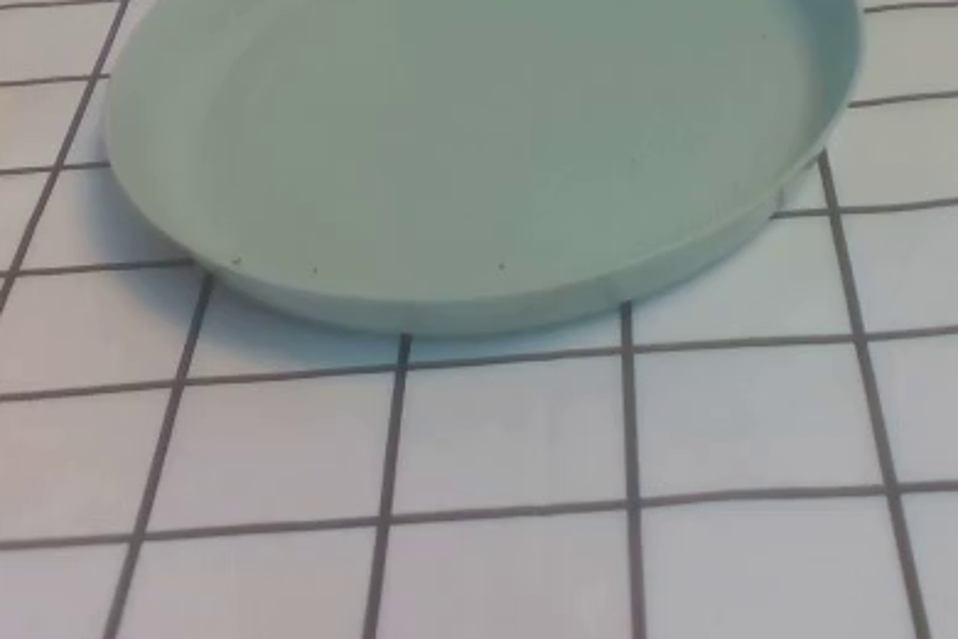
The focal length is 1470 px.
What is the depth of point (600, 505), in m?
0.28
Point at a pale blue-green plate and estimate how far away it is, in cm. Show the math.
Position in the image: (477, 97)
Opposite edges: (111, 154), (861, 38)
Size in the image = √((861 − 111)² + (154 − 38)²) = 759 px
Real size ≈ 18.2 cm
Distance from the camera = focal length × real size / size in the image = 1470 × 18.2 / 759 = 35.2 cm
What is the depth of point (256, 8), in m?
0.41
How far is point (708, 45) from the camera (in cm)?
38.7
